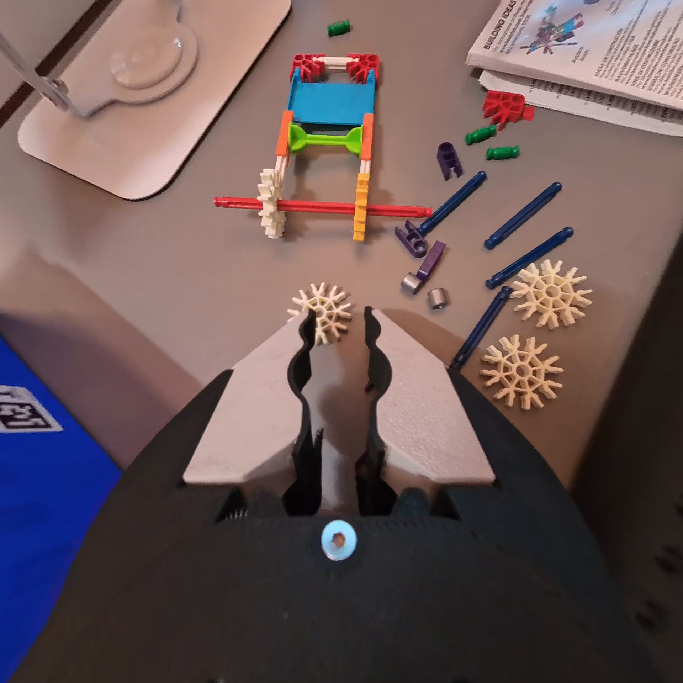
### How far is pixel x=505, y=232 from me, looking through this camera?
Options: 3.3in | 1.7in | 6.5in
6.5in

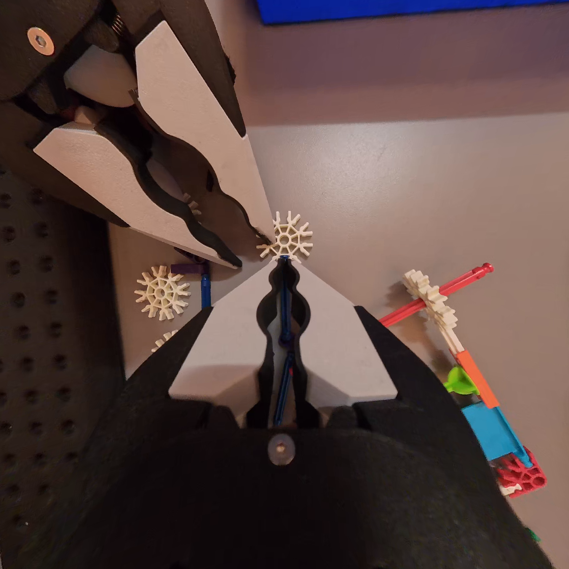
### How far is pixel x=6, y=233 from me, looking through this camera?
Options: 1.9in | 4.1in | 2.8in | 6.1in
6.1in

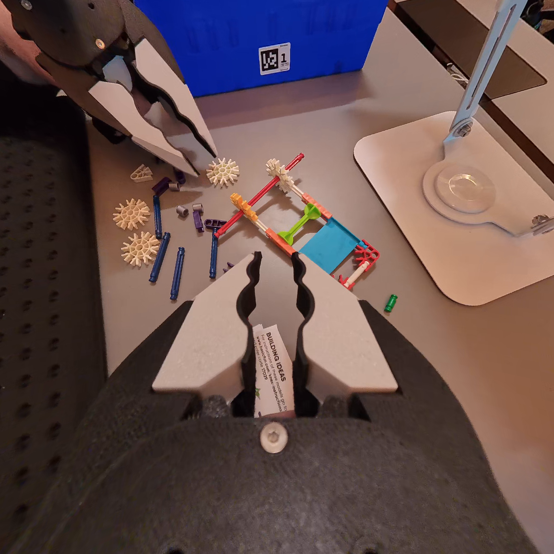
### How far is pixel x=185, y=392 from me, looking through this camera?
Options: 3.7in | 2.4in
2.4in

